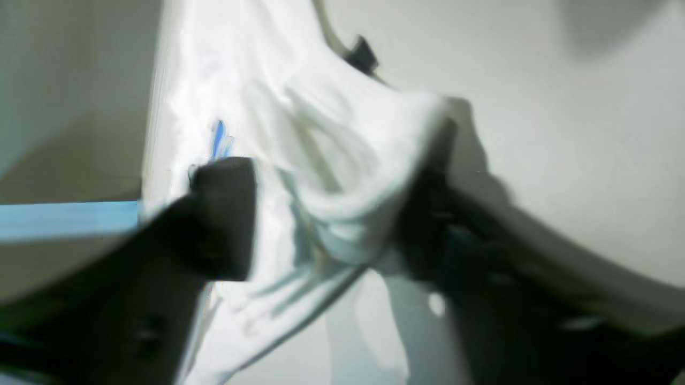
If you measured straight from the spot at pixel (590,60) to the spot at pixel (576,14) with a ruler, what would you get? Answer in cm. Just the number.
1.2
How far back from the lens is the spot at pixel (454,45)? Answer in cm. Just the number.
9.1
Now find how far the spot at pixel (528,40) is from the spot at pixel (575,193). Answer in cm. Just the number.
4.1
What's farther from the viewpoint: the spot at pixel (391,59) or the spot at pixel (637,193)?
spot at pixel (391,59)
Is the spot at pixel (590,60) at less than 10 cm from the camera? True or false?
True.
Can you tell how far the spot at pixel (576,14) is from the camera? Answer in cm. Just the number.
6.8
